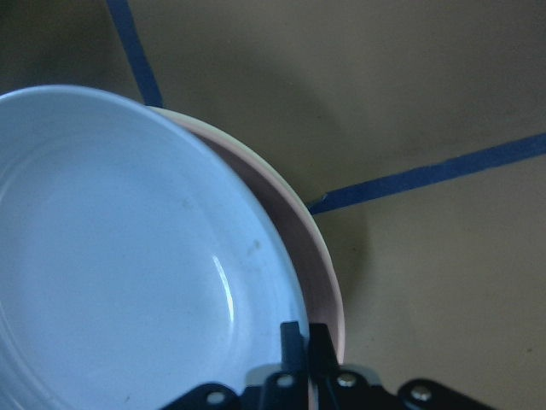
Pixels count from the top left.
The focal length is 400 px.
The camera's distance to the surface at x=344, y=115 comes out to 190 millimetres.
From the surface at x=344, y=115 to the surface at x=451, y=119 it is 49 millimetres.
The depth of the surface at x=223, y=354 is 193 millimetres.
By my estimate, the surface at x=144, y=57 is 196 millimetres from the camera.
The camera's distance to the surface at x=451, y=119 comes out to 184 millimetres.
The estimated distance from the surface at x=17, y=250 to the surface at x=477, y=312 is 243 millimetres.
